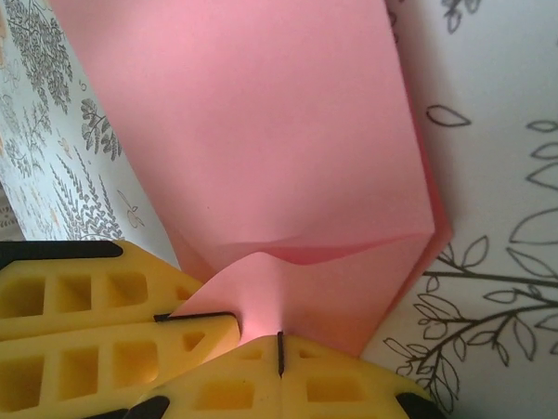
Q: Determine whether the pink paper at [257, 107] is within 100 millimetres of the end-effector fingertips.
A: Yes.
